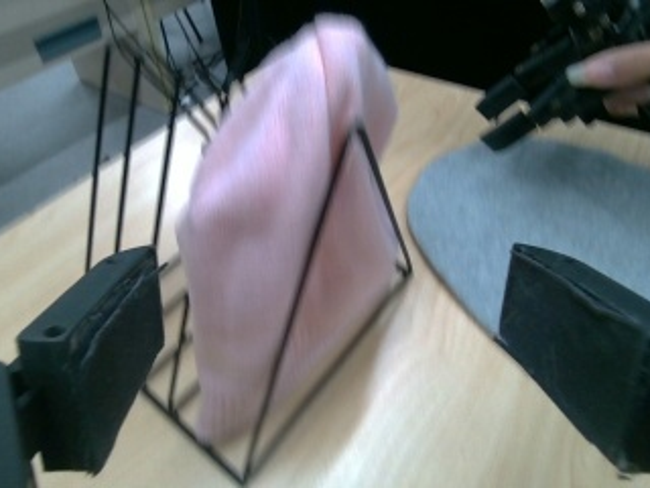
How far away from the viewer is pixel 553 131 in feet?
1.573

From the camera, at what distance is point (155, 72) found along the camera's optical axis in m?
1.540

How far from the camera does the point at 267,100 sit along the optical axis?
164mm

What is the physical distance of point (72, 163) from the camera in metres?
1.392

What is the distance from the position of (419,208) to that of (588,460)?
0.692 ft

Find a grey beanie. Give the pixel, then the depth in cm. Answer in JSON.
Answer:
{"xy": [565, 208], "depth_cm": 39.5}

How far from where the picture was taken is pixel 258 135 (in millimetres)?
162

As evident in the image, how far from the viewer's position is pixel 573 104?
1.172 ft

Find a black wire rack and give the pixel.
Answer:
(301,306)

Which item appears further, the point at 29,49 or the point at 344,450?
the point at 29,49

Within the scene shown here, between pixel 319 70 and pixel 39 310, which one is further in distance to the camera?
pixel 39 310

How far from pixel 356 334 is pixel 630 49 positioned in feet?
0.921

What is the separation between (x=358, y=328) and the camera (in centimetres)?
31.2

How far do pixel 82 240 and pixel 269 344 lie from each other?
0.255 meters

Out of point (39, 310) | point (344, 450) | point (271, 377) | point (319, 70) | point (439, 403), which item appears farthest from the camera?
point (39, 310)

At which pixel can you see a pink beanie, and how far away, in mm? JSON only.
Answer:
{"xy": [281, 224], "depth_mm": 167}

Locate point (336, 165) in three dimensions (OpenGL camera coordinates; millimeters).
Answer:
(4, 30, -171)

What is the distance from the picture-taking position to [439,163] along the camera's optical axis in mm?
434

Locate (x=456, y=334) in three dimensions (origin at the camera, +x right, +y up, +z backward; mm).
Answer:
(89, -62, -311)

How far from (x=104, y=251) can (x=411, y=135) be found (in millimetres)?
325
